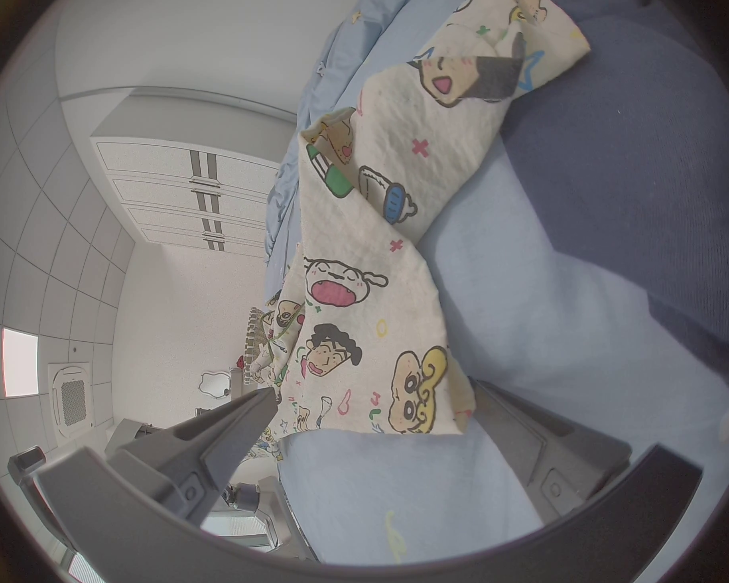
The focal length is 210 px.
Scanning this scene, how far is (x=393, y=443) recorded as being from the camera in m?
0.107

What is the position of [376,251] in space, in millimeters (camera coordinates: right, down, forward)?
(6, -21, 108)

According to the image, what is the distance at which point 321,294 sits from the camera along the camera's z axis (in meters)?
0.133

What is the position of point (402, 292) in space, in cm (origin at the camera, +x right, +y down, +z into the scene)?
(2.0, 0.1, 10.9)

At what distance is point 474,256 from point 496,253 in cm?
1.0

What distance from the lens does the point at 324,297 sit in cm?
13.4

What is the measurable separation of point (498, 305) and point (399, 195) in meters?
0.064

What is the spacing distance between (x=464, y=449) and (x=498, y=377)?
0.117 ft

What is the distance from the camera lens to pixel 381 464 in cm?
11.2

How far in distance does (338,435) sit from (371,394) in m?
0.084

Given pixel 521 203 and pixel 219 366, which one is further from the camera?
pixel 219 366

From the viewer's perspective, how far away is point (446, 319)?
92 millimetres

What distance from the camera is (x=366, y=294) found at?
124 millimetres

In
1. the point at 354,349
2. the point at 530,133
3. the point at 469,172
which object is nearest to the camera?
the point at 530,133

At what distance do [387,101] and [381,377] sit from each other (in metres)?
0.139

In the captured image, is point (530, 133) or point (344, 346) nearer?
point (530, 133)

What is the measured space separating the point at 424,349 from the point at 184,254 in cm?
292.2

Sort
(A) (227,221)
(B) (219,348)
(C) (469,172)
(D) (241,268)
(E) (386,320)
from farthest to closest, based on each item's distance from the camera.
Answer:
(B) (219,348) → (D) (241,268) → (A) (227,221) → (E) (386,320) → (C) (469,172)

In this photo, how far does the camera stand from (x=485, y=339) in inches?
2.88

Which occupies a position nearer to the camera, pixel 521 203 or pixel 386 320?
pixel 521 203

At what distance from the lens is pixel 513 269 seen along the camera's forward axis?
6.7 centimetres

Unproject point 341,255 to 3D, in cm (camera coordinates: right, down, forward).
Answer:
(-1.3, -2.1, 11.6)

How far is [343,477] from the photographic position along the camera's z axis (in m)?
0.149
